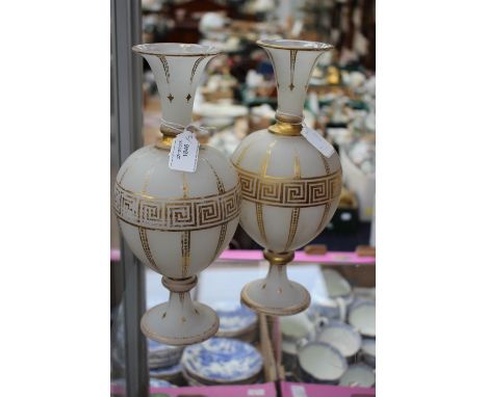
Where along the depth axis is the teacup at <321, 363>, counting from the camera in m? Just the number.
1.43
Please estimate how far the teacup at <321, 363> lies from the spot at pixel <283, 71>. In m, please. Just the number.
0.47
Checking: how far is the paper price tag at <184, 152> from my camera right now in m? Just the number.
1.19
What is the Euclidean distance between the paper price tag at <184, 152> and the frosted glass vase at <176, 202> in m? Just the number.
0.07
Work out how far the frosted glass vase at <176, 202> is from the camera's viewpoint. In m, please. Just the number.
1.18
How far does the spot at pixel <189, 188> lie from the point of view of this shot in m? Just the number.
1.18
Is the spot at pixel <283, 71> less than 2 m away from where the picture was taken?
Yep.
